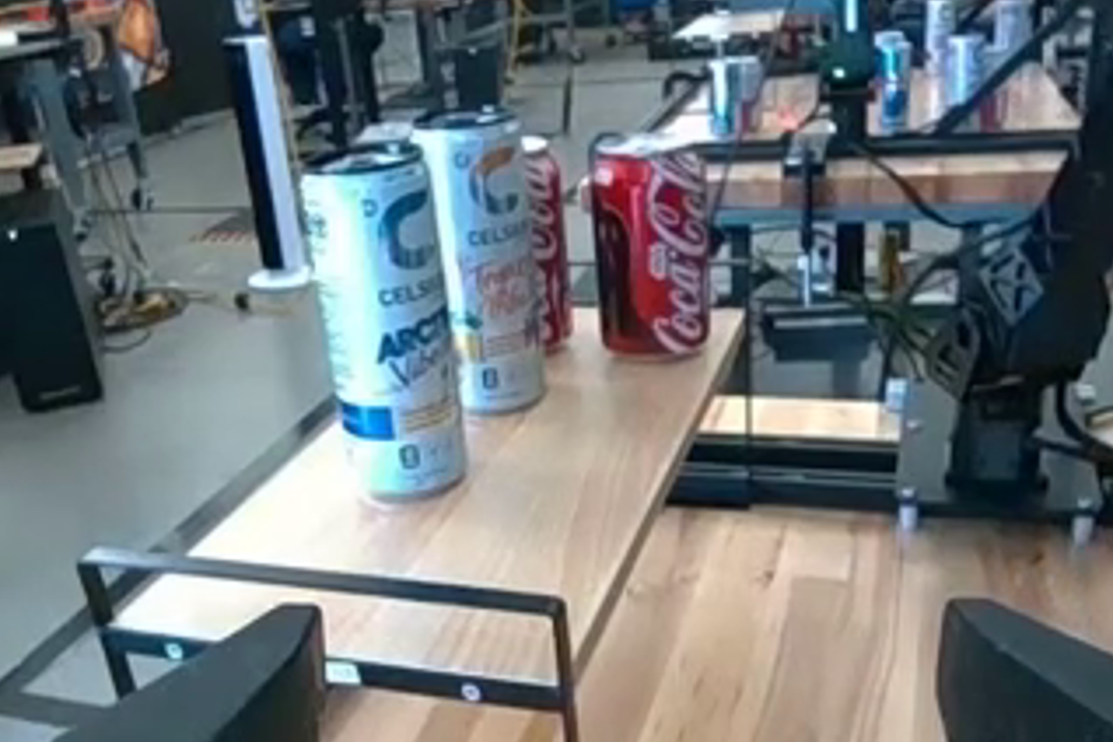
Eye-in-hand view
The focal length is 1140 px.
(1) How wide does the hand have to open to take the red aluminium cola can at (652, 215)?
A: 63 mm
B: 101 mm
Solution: A
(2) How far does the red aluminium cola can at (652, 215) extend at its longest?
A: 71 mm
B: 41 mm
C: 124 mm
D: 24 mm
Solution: C
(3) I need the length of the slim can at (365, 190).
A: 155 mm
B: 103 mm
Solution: A
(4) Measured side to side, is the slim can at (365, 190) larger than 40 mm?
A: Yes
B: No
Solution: A
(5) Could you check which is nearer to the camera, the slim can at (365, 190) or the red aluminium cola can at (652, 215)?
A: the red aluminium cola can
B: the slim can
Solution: B
